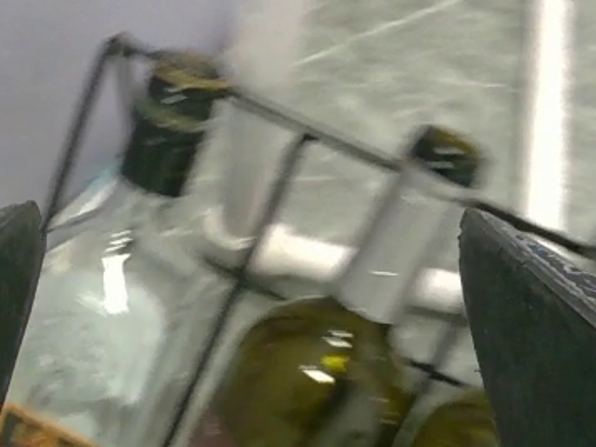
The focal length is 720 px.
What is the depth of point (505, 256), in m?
0.121
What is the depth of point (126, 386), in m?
0.418
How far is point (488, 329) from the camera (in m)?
0.129
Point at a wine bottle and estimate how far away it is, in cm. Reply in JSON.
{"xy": [313, 397], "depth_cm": 25.6}
